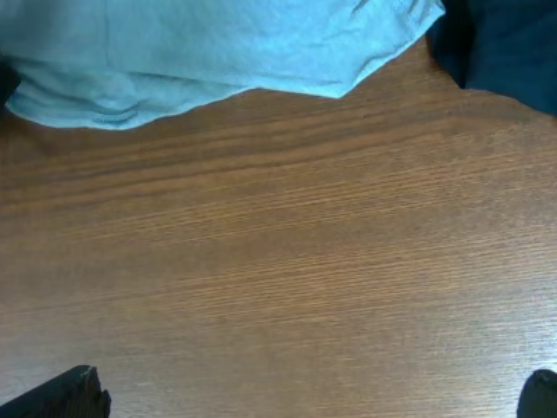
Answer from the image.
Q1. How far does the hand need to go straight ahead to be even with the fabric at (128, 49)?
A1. 0.226 metres

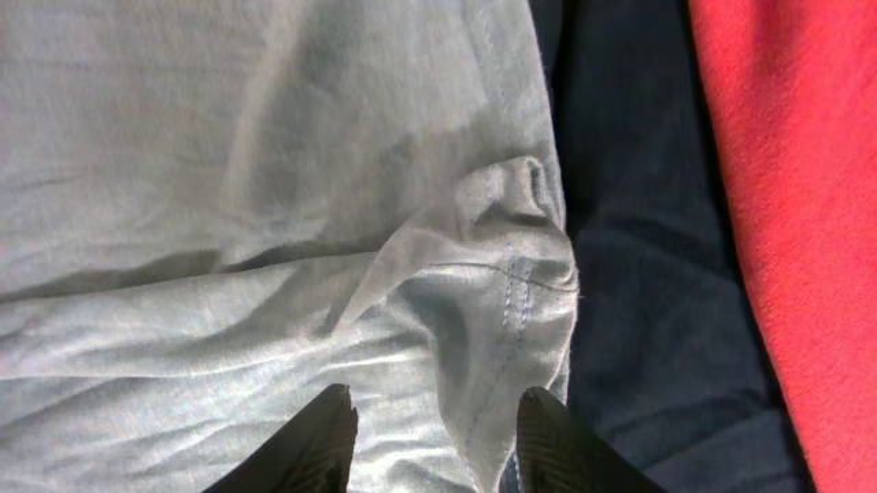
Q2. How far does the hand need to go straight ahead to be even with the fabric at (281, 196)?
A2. 0.079 metres

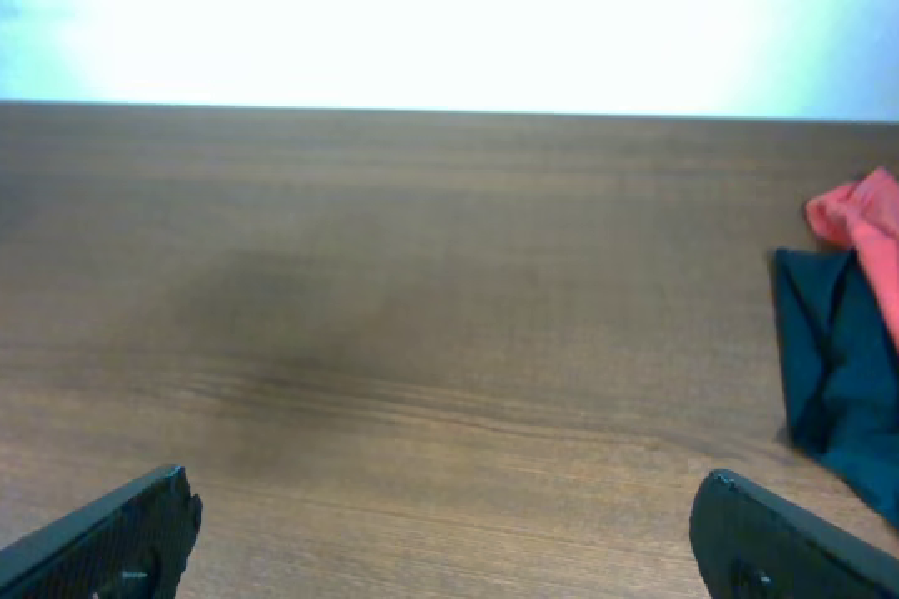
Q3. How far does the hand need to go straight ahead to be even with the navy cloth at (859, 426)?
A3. 0.226 metres

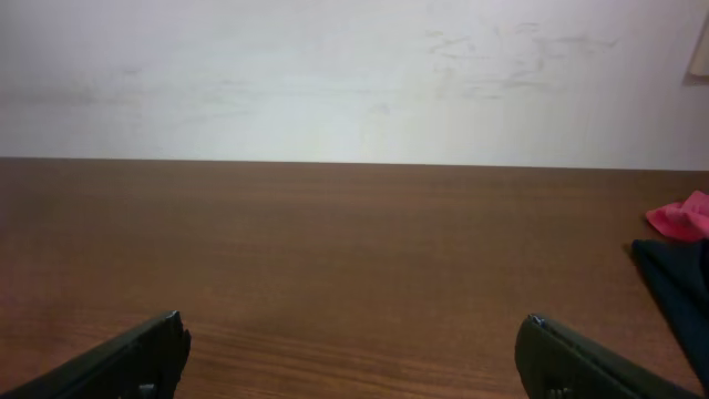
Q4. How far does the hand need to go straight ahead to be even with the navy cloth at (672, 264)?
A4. 0.214 metres

